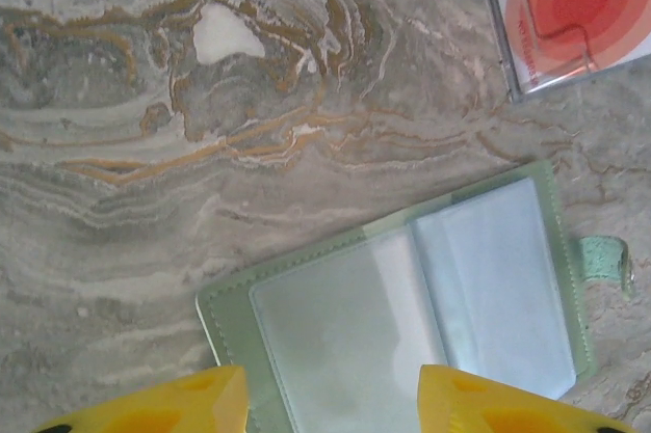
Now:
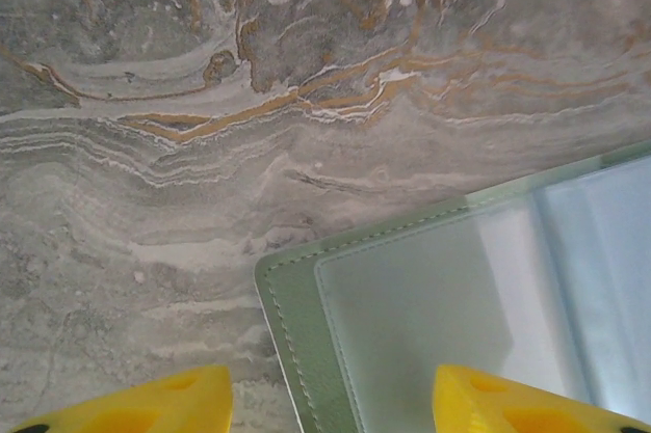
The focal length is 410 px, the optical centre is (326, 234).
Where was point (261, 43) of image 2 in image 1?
[193, 97]
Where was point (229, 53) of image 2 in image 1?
[163, 105]
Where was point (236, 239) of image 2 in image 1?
[176, 271]
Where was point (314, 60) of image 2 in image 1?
[239, 114]
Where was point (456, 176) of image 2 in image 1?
[353, 210]
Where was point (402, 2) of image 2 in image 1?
[309, 70]
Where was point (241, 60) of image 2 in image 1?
[175, 112]
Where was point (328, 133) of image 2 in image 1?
[252, 177]
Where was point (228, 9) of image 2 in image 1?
[161, 66]
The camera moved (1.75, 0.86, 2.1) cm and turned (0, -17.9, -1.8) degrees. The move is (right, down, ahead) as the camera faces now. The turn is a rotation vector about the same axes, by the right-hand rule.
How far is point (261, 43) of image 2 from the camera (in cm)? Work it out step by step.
Match in image 1: (193, 97)
Lens distortion: small
With the camera's turn undone = (193, 97) rotated by (0, 17.9, 1.8) degrees = (330, 102)
Parallax in x = 330 − 261 = 69 px
Pixels from centre = 330 − 326 = 4 px
Depth = (focal length × move right − pixels from centre × move ahead) ÷ parallax = (410 × 1.75 − 4 × 2.1) ÷ 69 = (717.5 − 8.4) ÷ 69 = 709.1 ÷ 69 = 10.3 cm
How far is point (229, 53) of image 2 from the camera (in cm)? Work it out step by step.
Match in image 1: (163, 105)
Lens distortion: small
With the camera's turn undone = (163, 105) rotated by (0, 17.9, 1.8) degrees = (303, 111)
Parallax in x = 303 − 229 = 74 px
Pixels from centre = 303 − 326 = -23 px
Depth = (focal length × move right − pixels from centre × move ahead) ÷ parallax = (410 × 1.75 − (-23) × 2.1) ÷ 74 = (717.5 − (-48.3)) ÷ 74 = 765.8 ÷ 74 = 10.3 cm
